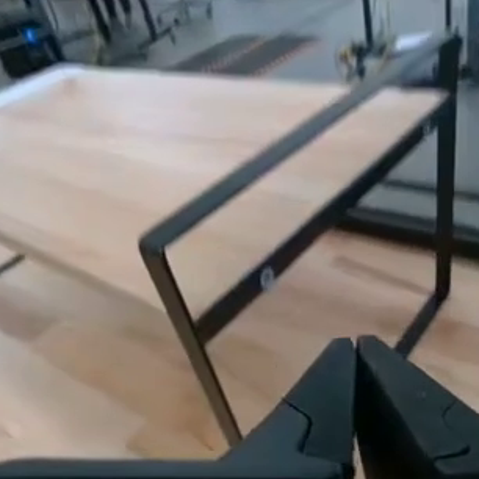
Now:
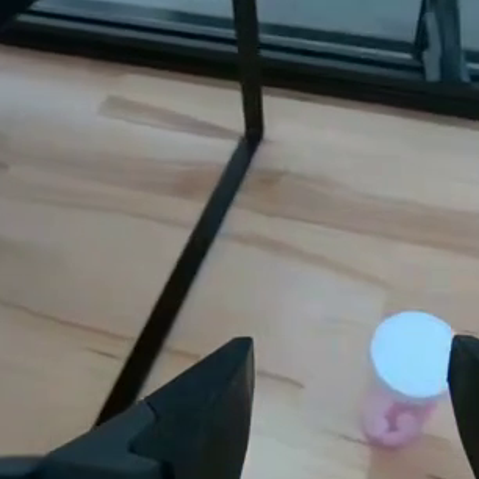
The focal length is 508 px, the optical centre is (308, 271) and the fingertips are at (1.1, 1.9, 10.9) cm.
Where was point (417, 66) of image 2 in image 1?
out of view
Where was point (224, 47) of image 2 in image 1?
[425, 228]
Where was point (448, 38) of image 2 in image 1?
out of view
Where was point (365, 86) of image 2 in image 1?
out of view
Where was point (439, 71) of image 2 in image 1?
out of view
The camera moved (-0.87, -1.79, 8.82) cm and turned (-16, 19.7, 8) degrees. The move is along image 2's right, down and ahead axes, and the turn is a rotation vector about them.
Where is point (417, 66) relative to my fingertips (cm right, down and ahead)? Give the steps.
Same point in image 1: out of view, so can't triangulate
Estimated depth ≈ 29.1 cm
Right of the camera = (x - centre x) × depth / focal length = (417 - 308) × 29.1 / 508 = 6.2 cm
Down from the camera = (y - centre y) × depth / focal length = (66 - 271) × 29.1 / 508 = -11.7 cm
Offset = (right, down, depth) - fingertips = (6.2, -11.7, 29.1) - (1.1, 1.9, 10.9) = (5.1, -13.6, 18.2) cm
Between the fingers? no
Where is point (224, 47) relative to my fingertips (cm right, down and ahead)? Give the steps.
Same point in image 1: (425, 228)
Lens distortion: small
Corrected for the turn = (425, 228) rotated by (16, -19.7, -8) degrees = (231, 74)
Disparity in y = 74 - 47 = 27 px
Pixels from centre = 74 - 271 = -197 px
Depth = (focal length × move down - pixels from centre × move ahead) / disparity = (508 × (-1.79) - (-197) × 8.82) / 27 = (-909.32 - (-1737.54)) / 27 = 828.22 / 27 = 30.7 cm
Right of the camera = (x - centre x) × depth / focal length = (224 - 308) × 30.7 / 508 = -5.1 cm
Down from the camera = (y - centre y) × depth / focal length = (47 - 271) × 30.7 / 508 = -13.5 cm
Offset = (right, down, depth) - fingertips = (-5.1, -13.5, 30.7) - (1.1, 1.9, 10.9) = (-6.2, -15.4, 19.8) cm
Between the fingers? no
